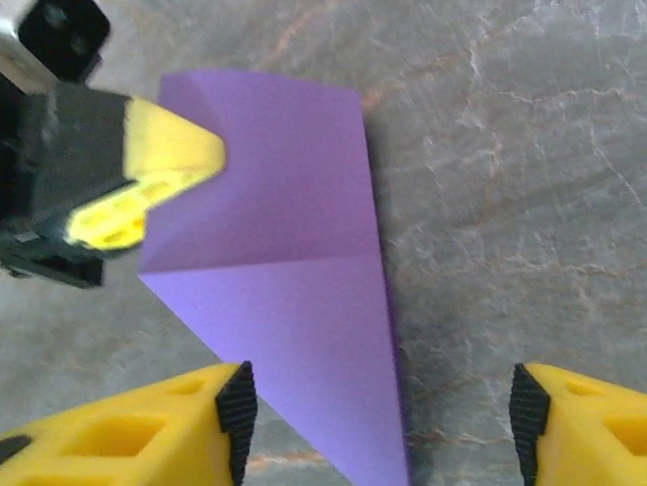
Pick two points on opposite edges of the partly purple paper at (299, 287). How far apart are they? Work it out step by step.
Physical size ≈ 7.7 cm
Edge pixels: (169, 306), (383, 276)
Apparent size = √((383 − 169)² + (306 − 276)²) = 216 px
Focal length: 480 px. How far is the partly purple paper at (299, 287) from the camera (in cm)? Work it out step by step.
Depth = focal length × physical size ÷ apparent size = 480 × 7.7 ÷ 216 = 17.1 cm
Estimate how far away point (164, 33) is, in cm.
47.2
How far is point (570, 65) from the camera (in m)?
0.193
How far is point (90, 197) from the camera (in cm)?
16.6
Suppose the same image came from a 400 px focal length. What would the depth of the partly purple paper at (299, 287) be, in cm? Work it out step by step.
Depth = focal length × physical size ÷ apparent size = 400 × 7.7 ÷ 216 = 14.3 cm
